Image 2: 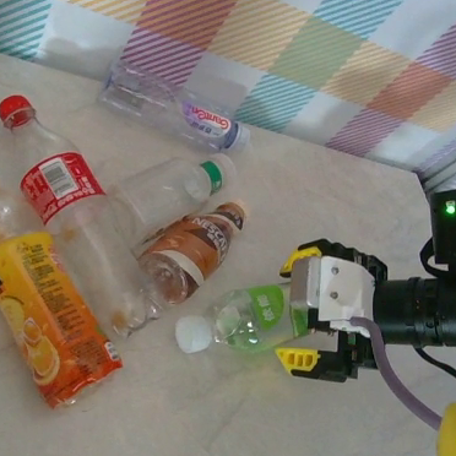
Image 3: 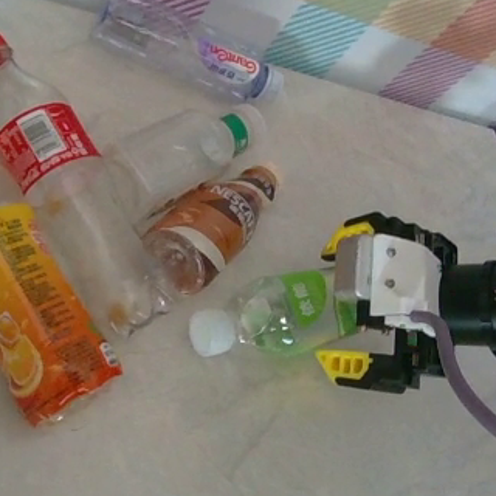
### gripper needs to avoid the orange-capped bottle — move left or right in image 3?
right

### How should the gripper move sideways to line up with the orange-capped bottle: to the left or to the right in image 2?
left

